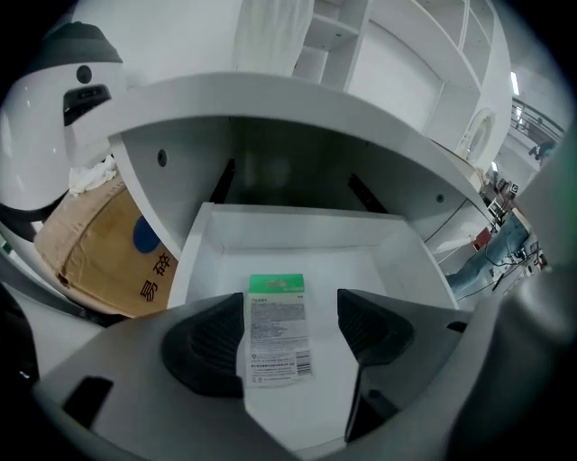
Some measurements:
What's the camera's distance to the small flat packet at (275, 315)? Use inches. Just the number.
5.7
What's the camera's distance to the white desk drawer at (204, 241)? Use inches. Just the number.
5.0
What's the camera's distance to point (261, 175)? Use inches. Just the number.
18.4
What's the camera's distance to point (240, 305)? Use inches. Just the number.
3.0
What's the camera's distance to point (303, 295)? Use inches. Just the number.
6.3
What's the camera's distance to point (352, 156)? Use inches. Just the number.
14.4
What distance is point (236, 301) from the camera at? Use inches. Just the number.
2.9
